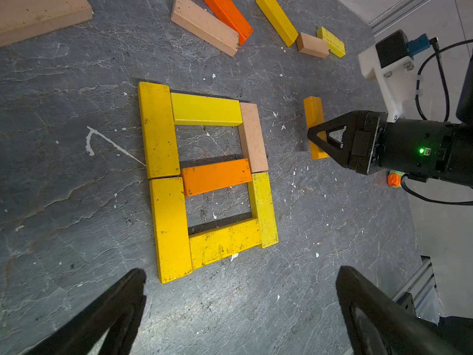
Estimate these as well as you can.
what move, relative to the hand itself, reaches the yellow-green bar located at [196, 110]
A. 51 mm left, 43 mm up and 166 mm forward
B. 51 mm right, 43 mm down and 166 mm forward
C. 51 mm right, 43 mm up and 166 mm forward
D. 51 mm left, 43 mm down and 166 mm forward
A
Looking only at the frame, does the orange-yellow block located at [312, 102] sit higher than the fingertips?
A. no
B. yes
B
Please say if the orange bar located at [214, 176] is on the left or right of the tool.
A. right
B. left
B
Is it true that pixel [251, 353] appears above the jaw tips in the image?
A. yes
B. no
B
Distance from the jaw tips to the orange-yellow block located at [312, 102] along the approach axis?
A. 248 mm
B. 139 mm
A
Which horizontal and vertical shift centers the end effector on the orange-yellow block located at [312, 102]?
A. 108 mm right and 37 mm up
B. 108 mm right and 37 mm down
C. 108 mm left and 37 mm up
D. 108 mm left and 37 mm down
A
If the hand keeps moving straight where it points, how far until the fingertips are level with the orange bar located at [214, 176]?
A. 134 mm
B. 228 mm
A
